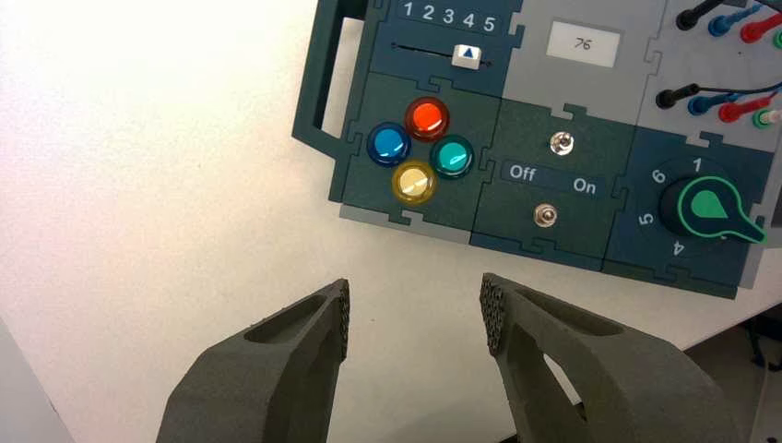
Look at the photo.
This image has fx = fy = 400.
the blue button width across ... 28mm
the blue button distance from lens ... 283mm
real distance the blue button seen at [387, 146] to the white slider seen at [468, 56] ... 81mm
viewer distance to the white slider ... 271mm
